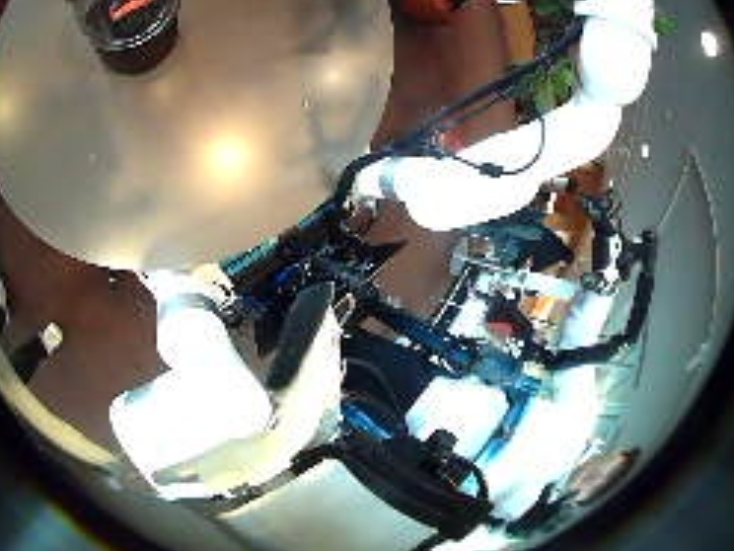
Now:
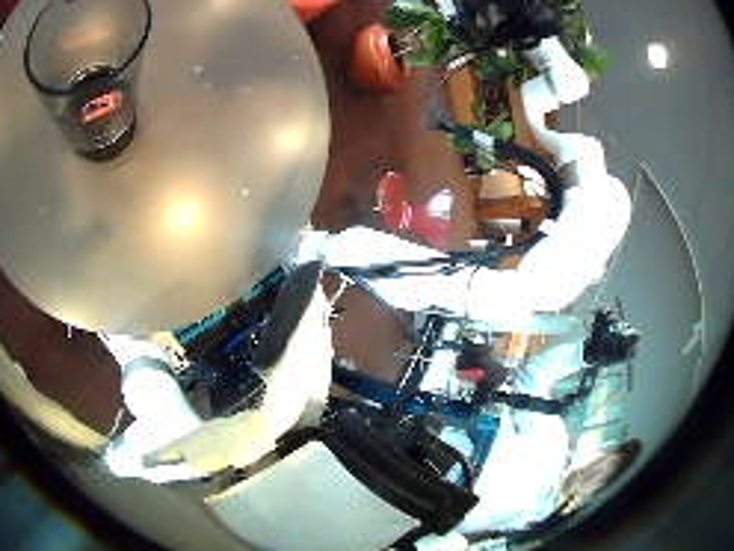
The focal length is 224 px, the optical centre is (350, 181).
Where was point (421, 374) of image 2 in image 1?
[451, 320]
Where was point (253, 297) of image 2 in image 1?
[305, 227]
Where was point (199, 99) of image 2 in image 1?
[244, 7]
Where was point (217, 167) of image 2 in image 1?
[268, 79]
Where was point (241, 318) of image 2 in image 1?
[292, 249]
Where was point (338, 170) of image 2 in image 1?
[388, 103]
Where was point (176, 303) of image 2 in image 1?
[222, 232]
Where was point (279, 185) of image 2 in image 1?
[337, 102]
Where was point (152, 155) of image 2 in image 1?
[192, 68]
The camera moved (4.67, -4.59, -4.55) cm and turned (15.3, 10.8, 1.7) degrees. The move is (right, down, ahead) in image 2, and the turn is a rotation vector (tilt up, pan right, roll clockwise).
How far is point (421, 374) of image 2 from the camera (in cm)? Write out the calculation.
Match in image 1: (451, 320)
Lens distortion: too large to triangulate
Depth ≈ 230.9 cm
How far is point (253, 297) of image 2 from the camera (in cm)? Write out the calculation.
Match in image 1: (305, 227)
Lens distortion: too large to triangulate
Depth ≈ 48.0 cm
